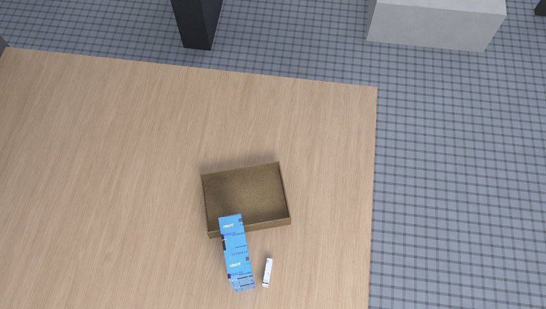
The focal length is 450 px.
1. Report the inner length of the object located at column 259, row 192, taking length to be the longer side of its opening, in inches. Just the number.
8
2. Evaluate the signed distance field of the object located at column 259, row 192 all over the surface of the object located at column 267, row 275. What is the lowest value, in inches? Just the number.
3
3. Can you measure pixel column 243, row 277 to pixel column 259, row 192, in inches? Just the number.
11
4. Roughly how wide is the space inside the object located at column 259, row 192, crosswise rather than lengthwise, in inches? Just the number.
6
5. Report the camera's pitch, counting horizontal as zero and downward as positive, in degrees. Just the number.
64
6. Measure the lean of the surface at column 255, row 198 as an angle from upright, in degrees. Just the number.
90
